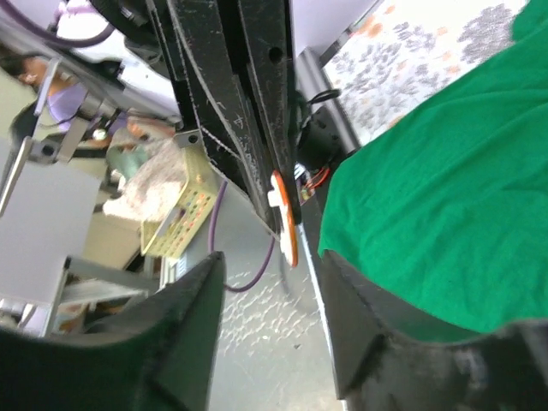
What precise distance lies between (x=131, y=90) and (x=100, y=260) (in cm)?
191.2

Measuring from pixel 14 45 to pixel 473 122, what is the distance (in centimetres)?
76.2

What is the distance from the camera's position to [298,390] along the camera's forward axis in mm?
442

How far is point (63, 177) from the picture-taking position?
239.1 centimetres

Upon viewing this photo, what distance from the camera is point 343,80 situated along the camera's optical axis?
613 millimetres

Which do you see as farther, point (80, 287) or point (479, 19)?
point (80, 287)

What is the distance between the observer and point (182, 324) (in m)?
0.09

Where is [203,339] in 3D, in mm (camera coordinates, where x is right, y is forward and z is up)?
(-20, 106, -39)

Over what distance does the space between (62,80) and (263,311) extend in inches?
23.80

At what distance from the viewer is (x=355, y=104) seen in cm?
56.7

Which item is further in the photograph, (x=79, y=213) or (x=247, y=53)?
(x=79, y=213)

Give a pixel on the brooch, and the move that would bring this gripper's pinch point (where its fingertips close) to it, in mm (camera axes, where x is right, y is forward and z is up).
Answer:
(284, 226), offset (5, 18, 11)

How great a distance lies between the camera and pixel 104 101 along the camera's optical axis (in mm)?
755

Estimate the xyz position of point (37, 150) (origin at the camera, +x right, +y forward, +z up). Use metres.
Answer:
(-0.513, 0.798, 0.119)

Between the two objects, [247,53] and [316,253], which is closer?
[247,53]

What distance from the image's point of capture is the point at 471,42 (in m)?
0.44

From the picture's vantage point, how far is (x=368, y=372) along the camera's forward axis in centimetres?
7.6

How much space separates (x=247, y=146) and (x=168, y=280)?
75.4 centimetres
